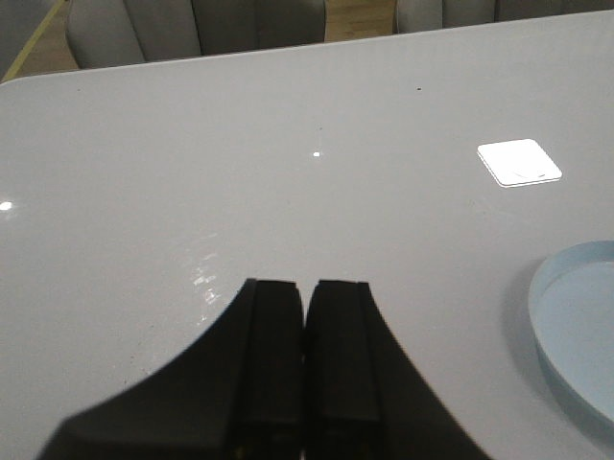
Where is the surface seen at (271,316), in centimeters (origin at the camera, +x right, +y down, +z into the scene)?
(-0.8, 2.3, 9.9)

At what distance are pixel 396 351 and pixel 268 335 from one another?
0.025m

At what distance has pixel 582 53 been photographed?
2.360 ft

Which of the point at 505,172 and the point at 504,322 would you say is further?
the point at 505,172

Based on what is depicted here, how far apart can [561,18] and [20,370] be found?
0.921 metres

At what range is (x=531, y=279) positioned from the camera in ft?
1.358

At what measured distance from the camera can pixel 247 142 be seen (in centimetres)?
59.3

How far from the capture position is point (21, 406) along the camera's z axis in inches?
13.86

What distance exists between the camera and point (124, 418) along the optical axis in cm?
6.4

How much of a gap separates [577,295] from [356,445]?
39.4 centimetres

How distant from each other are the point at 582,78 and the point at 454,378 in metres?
0.521

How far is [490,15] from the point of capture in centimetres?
96.7

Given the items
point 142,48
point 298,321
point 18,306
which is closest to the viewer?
point 298,321

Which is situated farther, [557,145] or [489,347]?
[557,145]

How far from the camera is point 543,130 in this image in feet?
1.894

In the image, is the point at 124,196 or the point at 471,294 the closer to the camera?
the point at 471,294

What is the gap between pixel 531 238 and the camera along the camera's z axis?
1.474 feet

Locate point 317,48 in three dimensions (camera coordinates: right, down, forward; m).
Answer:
(0.015, -0.266, 0.782)

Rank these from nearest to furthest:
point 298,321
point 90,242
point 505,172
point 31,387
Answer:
point 298,321 < point 31,387 < point 90,242 < point 505,172

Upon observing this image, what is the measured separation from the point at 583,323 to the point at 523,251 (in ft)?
0.267

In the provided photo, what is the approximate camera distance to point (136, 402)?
0.067 meters

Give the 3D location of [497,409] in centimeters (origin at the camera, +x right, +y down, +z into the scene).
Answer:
(13.3, 14.1, 33.3)

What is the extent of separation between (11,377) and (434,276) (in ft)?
1.164
